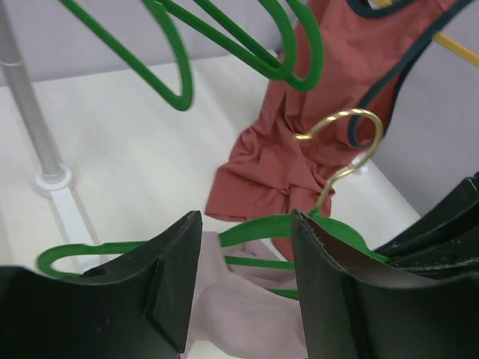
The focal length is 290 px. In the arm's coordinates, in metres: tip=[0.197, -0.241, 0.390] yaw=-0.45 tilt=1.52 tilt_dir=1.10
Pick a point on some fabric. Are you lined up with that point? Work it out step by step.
Fabric: at (253, 323)
Spot straight below the gripper: (172, 334)
Gap right in the picture ≈ 0.062 m
Gap up in the picture ≈ -0.016 m, after correcting for the viewing angle (in raw pixels, the point is above the landing spot)
Picture right, in the arm's axes = (cos(yaw), sin(yaw)) = (cos(-0.45), sin(-0.45)) = (0.900, -0.435)
Picture up, in the arm's axes = (-sin(yaw), cos(yaw)) = (0.435, 0.900)
Move = gap right · picture right + gap up · picture up = 0.062 · (0.900, -0.435) + (-0.016) · (0.435, 0.900) = (0.049, -0.041) m
New position = tip + move = (0.197, -0.241) + (0.049, -0.041) = (0.246, -0.282) m
Length of the move = √(0.049² + (-0.041)²) = 0.064 m
Lined up (within 0.02 m)? 0.064 ≥ 0.02, so no
